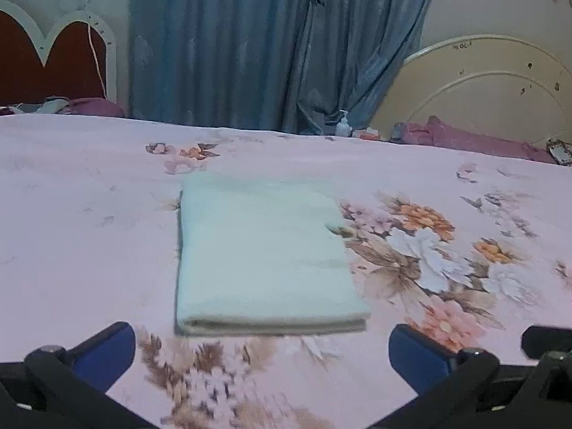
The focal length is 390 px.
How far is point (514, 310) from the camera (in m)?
0.429
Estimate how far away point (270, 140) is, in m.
0.752
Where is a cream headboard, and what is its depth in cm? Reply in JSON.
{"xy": [499, 88], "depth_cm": 177.2}
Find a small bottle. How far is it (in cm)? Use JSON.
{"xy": [343, 125], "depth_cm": 174.3}
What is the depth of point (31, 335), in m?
0.340
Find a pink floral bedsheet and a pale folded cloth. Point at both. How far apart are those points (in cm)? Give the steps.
Pink floral bedsheet: at (11, 235), depth ≈ 46.1 cm
Pale folded cloth: at (263, 256), depth ≈ 46.5 cm
Gap in the image plane ≈ 35.2 cm
Depth gap = 46.5 − 46.1 = 0.4 cm
Total distance = √(gap in the image plane² + depth gap²) = √(35.2² + 0.4²) = 35.2 cm
